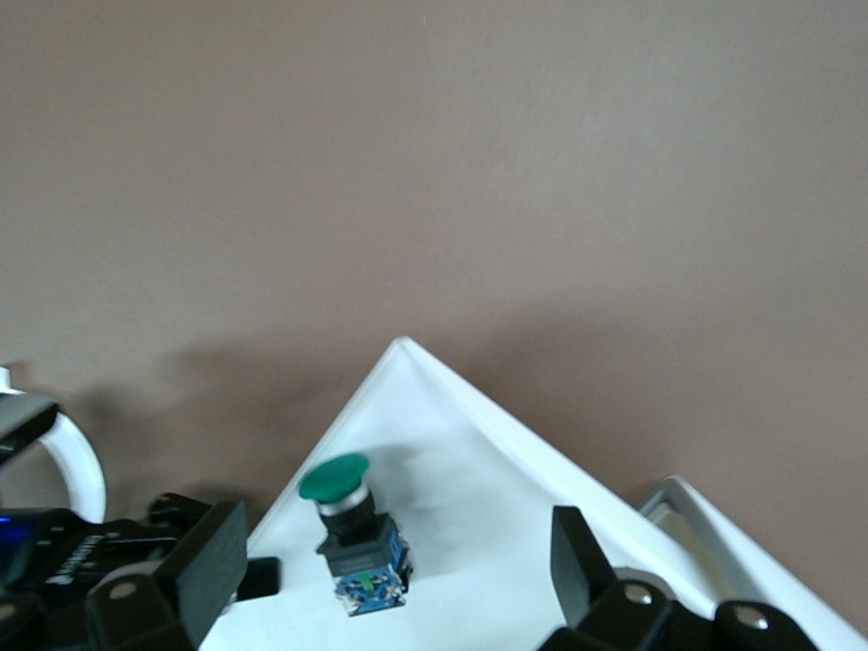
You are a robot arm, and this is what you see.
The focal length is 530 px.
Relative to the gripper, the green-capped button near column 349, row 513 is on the left.
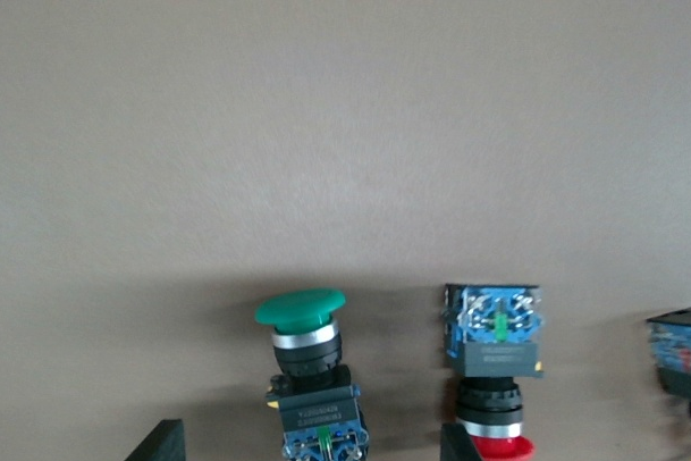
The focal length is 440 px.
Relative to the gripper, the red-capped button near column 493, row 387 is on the right.
